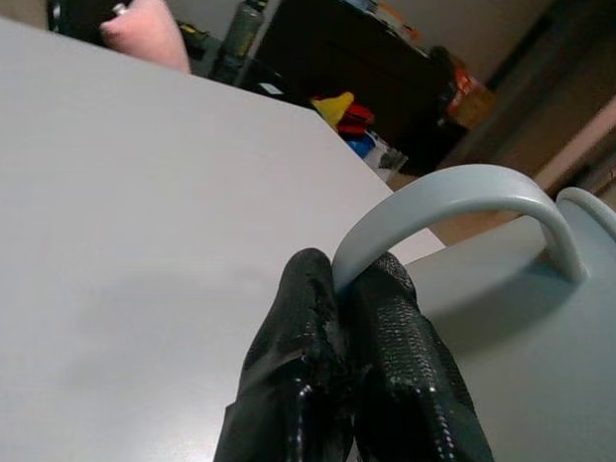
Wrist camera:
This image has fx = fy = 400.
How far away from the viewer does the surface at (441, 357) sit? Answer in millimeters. 63 millimeters
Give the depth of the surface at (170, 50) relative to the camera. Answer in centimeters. 79 centimeters
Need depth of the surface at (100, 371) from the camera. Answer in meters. 0.20 meters
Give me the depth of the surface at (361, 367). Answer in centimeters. 6 centimeters
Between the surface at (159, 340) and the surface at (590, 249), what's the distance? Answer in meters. 0.21 meters
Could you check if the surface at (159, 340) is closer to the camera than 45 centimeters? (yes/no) yes
